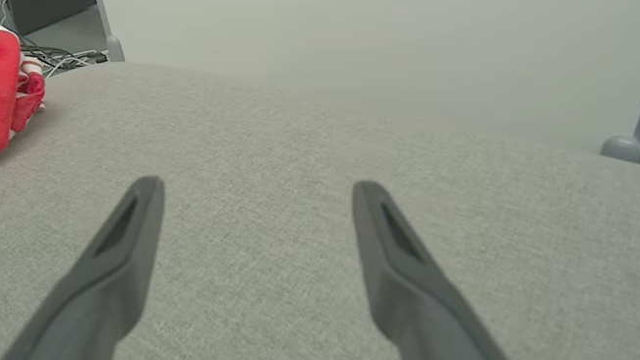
Determine the distance from pixel (250, 77) to pixel (497, 49). (Unit: inches) Round it. Number only.
17

Between pixel (589, 84) and pixel (296, 120), which is at greater depth?
pixel (589, 84)

Work out which of pixel (497, 49) and pixel (24, 184) is closer to the camera.
pixel (24, 184)

does pixel (82, 320) sit further than 1.8 inches away from the lens
yes

At what distance from the camera does pixel (250, 77) appear (inches)? Round it. Number only.
34

Pixel (246, 355): less than 20 inches from camera?
yes

